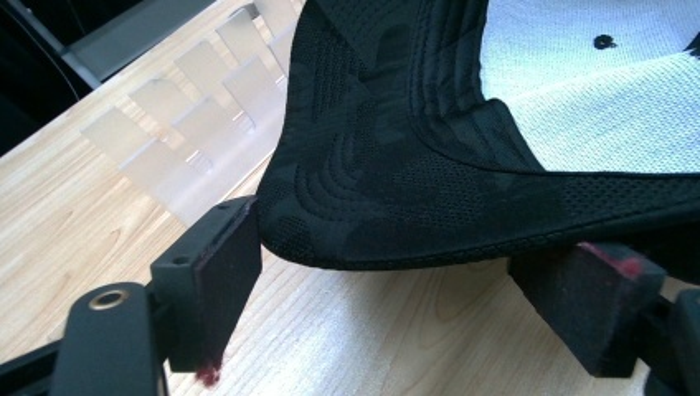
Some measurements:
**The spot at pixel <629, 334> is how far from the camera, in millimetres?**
~66 millimetres

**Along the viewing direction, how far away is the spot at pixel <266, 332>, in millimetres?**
~186 millimetres

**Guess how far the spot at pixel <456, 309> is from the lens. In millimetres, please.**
~167 millimetres

